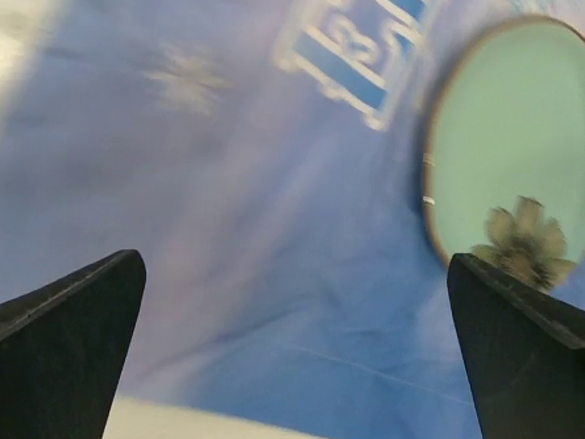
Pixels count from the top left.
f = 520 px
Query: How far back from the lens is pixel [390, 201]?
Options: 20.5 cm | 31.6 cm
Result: 31.6 cm
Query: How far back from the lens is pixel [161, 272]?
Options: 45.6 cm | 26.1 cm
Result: 26.1 cm
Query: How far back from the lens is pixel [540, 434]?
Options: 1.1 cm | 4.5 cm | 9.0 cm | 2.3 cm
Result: 9.0 cm
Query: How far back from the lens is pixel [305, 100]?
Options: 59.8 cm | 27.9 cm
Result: 27.9 cm
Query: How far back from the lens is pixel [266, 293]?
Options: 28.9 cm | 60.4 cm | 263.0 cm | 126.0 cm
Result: 28.9 cm
